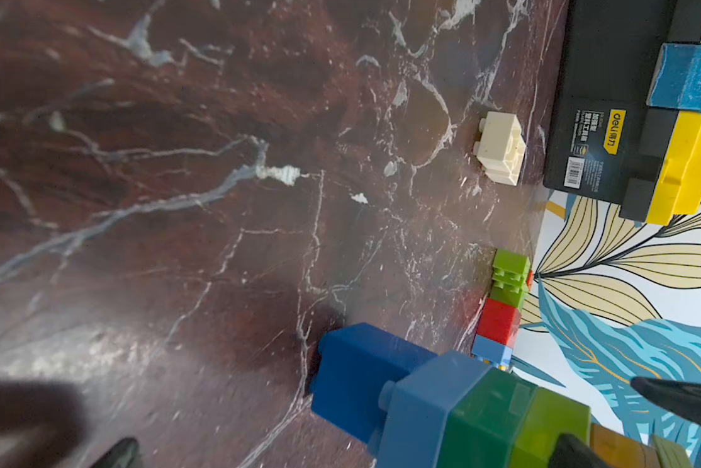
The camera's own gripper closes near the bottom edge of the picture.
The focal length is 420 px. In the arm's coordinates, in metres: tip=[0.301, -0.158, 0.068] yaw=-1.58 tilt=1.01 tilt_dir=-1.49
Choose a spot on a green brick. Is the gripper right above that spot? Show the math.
Green brick: at (487, 415)
Where the gripper would land: (192, 364)
Offset right in the picture ≈ 0.050 m
Offset up in the picture ≈ -0.023 m
Picture right, in the arm's axes = (cos(yaw), sin(yaw)) = (cos(-1.58), sin(-1.58)) = (-0.009, -1.000)
Picture up, in the arm's axes = (-sin(yaw), cos(yaw)) = (1.000, -0.009)
Move = offset right × picture right + offset up × picture up = 0.050 × (-0.009, -1.000) + (-0.023) × (1.000, -0.009) = (-0.023, -0.050) m
New position = tip + move = (0.301, -0.158) + (-0.023, -0.050) = (0.278, -0.208) m
Length of the move = √((-0.023)² + (-0.050)²) = 0.055 m
Lined up (within 0.02 m)? 0.055 ≥ 0.02, so no
